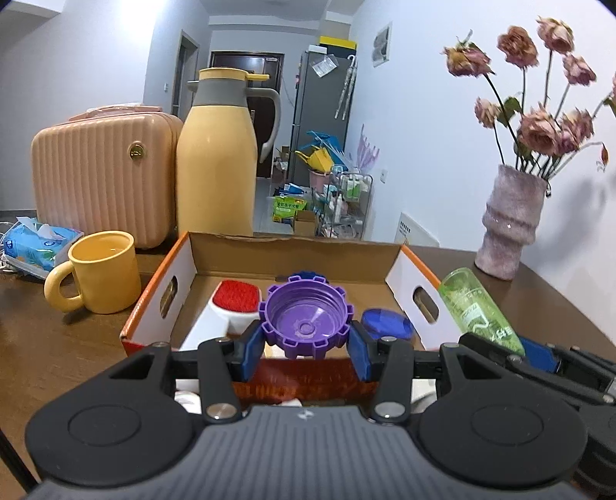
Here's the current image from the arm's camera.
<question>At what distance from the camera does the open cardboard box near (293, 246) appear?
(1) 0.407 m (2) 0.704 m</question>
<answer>1</answer>
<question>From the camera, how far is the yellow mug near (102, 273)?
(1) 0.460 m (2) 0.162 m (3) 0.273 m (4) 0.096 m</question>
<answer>3</answer>
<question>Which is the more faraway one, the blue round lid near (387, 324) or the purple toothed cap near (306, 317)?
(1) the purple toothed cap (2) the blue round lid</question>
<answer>2</answer>
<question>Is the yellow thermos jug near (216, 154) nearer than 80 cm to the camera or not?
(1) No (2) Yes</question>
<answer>2</answer>
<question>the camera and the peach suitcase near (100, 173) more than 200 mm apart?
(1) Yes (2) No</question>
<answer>1</answer>
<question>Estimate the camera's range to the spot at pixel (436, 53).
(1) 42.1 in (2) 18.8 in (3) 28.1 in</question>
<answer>1</answer>
